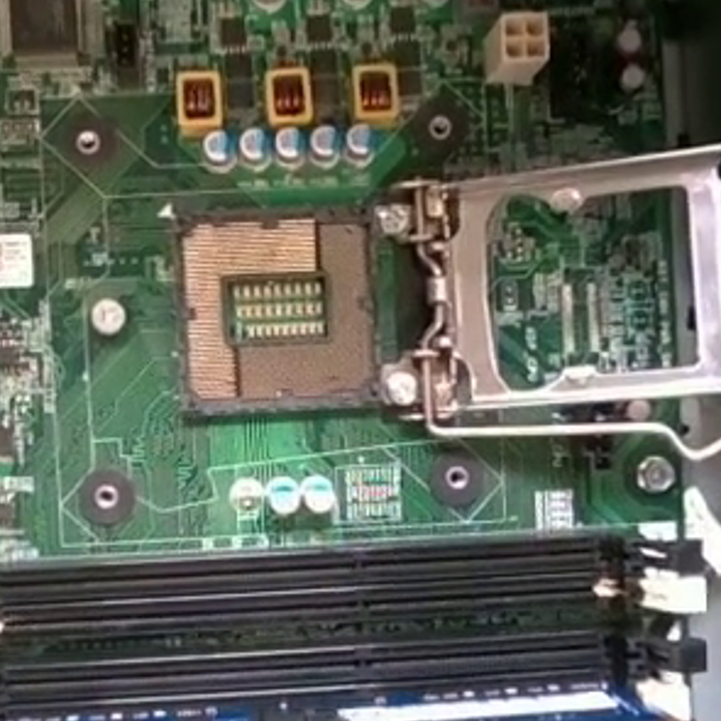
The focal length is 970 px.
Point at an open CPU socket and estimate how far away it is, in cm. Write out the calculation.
Location: (277, 301)
Edges: (272, 215), (282, 407)
Span in pixels = √((282 - 272)² + (407 - 215)²) = 192 px
Physical span ≈ 4.1 cm
Depth = focal length × physical span / span in pixels = 970 × 4.1 / 192 = 20.7 cm
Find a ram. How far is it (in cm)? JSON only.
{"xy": [507, 712], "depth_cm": 18.8}
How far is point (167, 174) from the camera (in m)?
0.20
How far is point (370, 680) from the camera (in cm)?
20.1
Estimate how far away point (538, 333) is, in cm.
20.7
